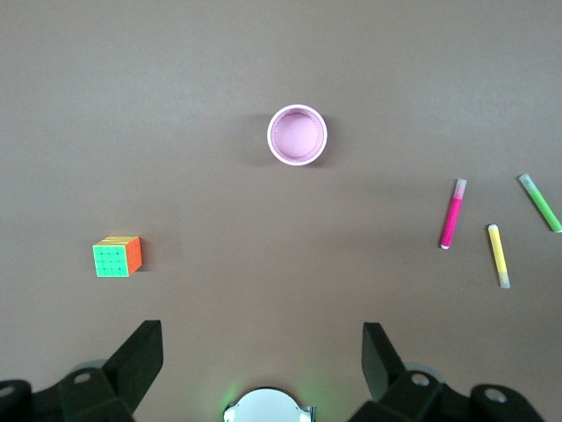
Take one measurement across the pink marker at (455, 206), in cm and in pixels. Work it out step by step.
Physical size ≈ 12.9 cm
Opposite edges: (444, 248), (462, 180)
Apparent size = sqrt((462 - 444)^2 + (248 - 180)^2) = 70 px
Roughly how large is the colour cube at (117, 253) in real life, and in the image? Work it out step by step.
Physical size ≈ 7.2 cm
Opposite edges: (117, 236), (117, 276)
Apparent size = 276 - 236 = 40 px
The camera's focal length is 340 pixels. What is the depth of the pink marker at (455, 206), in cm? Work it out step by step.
Depth = focal length * physical size / apparent size = 340 * 12.9 / 70 = 62.7 cm
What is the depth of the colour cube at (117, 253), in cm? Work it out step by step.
Depth = focal length * physical size / apparent size = 340 * 7.2 / 40 = 61.2 cm
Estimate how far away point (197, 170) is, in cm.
62.0
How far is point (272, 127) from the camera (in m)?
0.514
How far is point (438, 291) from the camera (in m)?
0.662
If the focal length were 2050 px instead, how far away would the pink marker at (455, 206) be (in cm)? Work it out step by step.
Depth = focal length * physical size / apparent size = 2050 * 12.9 / 70 = 377.8 cm
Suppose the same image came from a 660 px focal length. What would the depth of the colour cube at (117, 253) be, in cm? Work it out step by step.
Depth = focal length * physical size / apparent size = 660 * 7.2 / 40 = 118.8 cm
